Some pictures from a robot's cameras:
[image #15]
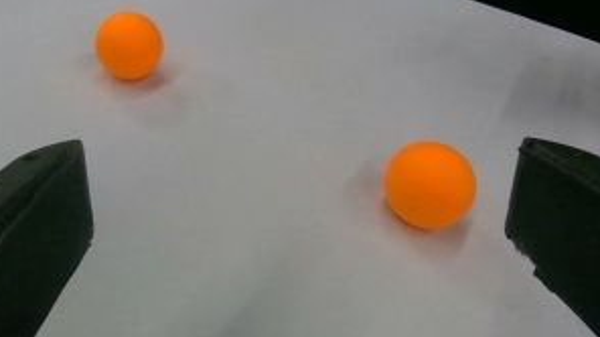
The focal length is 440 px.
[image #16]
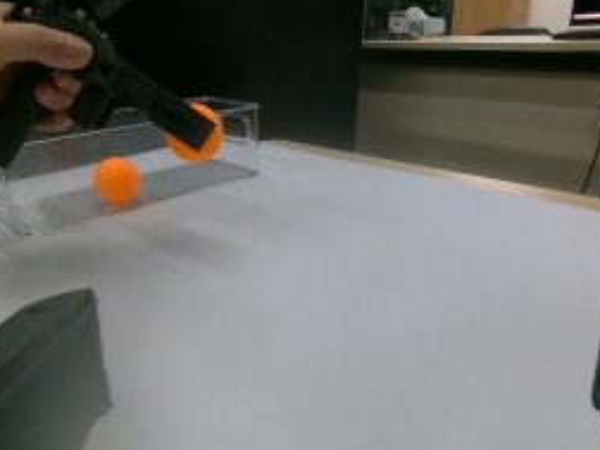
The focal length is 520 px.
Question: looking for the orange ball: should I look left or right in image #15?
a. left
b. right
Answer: b. right

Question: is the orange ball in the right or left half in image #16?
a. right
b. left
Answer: b. left

